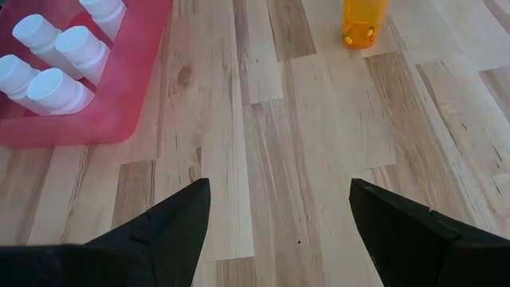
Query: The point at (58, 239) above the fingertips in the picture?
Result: no
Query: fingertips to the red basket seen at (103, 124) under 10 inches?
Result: yes
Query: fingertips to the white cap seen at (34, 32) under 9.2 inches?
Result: no
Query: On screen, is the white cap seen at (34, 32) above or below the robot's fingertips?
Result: above
